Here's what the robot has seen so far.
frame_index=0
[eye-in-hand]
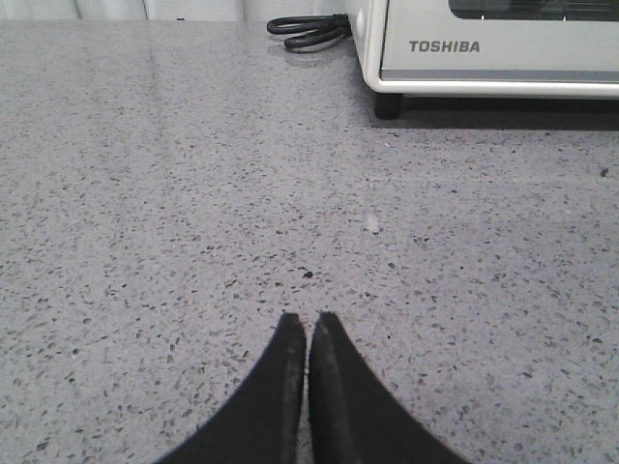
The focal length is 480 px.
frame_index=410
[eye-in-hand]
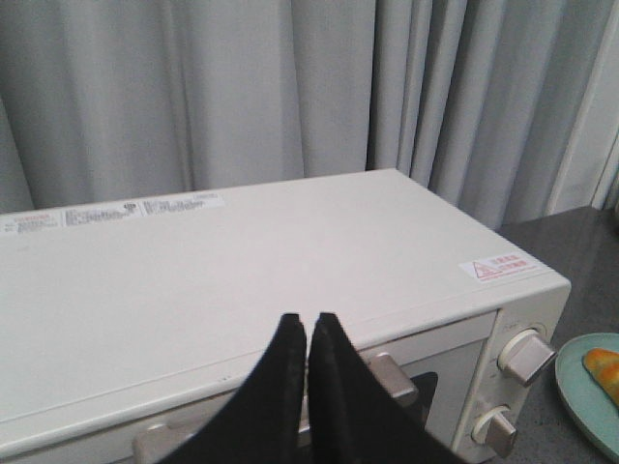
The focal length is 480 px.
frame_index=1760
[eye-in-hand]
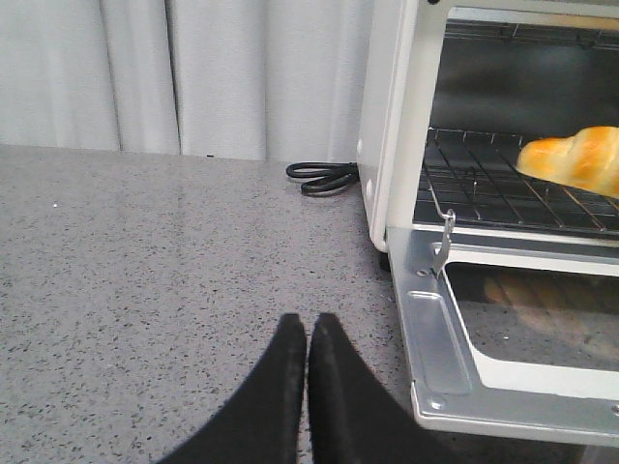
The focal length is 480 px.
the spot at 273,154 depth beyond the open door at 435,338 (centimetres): 38
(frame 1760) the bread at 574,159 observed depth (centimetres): 30
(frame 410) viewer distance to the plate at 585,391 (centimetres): 49
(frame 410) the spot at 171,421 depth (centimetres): 21
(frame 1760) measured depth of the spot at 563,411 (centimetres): 19
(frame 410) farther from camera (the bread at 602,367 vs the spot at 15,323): bread at 602,367
